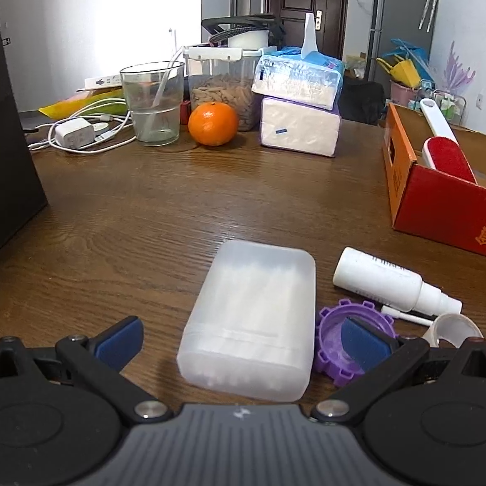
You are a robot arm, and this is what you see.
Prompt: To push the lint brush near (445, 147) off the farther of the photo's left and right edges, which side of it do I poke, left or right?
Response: Right.

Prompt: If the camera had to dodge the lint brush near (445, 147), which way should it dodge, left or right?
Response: Left.

